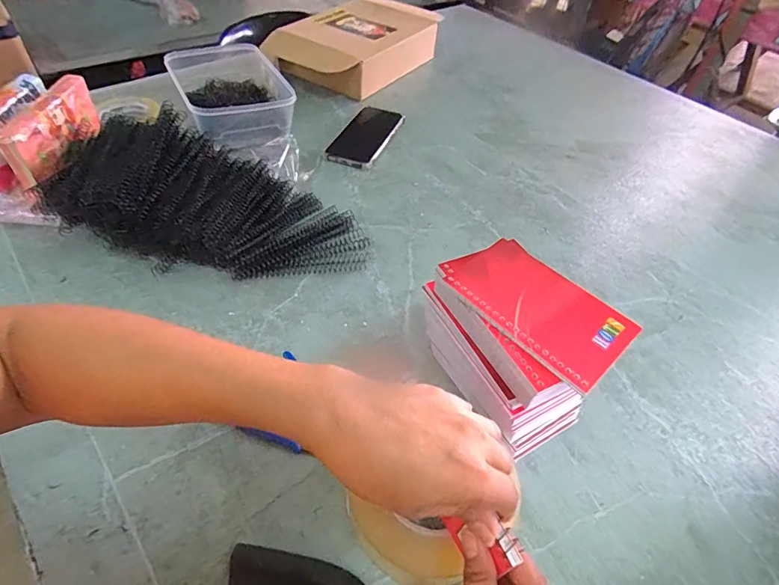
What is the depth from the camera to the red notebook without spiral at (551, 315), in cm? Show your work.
Opposite edges: (450, 259), (608, 370)
Real span across the view ≈ 15.0 cm
Span in the image = √((608 - 450)² + (370 - 259)²) = 193 px
Focal length ≈ 450 px
Distance from the camera = focal length × real span / span in the image = 450 × 15.0 / 193 = 35.0 cm
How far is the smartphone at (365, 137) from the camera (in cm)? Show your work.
Opposite edges: (389, 110), (343, 164)
Real span across the view ≈ 11.7 cm
Span in the image = √((389 - 343)² + (164 - 110)²) = 71 px
Distance from the camera = focal length × real span / span in the image = 450 × 11.7 / 71 = 74.2 cm
